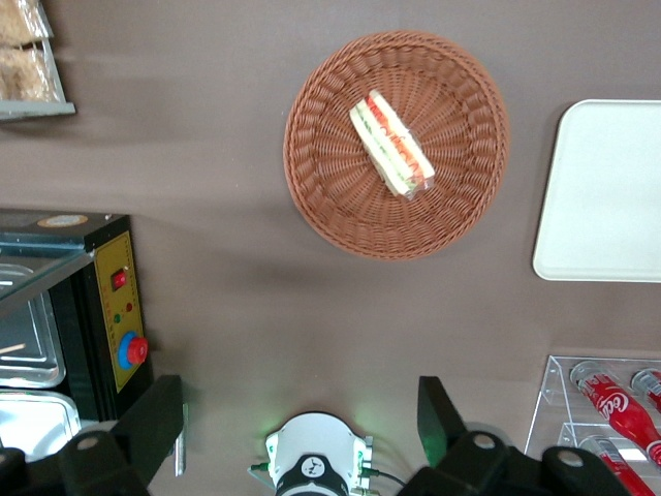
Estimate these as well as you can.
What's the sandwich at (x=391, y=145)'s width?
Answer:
5.3 cm
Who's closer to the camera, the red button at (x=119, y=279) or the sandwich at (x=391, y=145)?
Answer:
the sandwich
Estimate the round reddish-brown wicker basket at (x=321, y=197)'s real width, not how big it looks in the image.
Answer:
29.0 cm
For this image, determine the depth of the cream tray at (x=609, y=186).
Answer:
58.1 cm
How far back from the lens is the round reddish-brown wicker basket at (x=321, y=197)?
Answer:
58.1 cm
